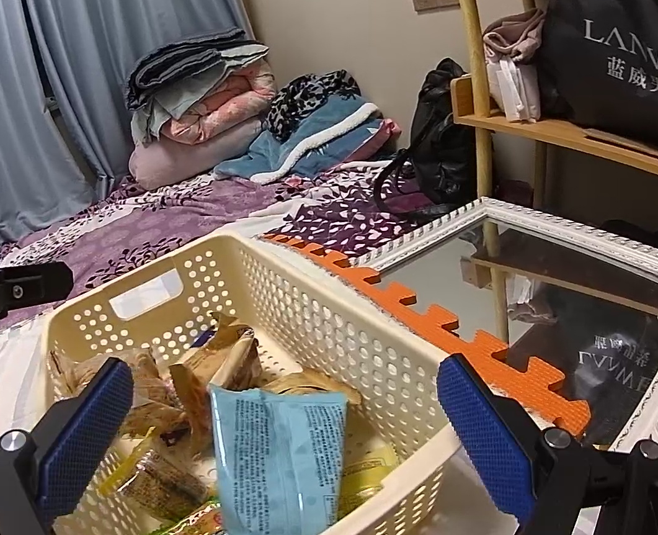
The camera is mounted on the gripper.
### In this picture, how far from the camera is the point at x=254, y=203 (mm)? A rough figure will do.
Its depth is about 1002 millimetres.

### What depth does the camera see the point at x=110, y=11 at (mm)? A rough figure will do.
The depth is 1203 millimetres.

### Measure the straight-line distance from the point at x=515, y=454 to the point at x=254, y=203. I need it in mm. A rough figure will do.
Best guess: 985 millimetres.

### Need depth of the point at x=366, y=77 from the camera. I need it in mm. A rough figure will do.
1149 millimetres from the camera.

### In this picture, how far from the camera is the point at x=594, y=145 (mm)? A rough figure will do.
I'd say 390 millimetres.

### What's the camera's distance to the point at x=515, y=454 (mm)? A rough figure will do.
The point at x=515, y=454 sits about 71 millimetres away.

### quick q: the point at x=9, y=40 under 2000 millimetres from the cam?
Yes

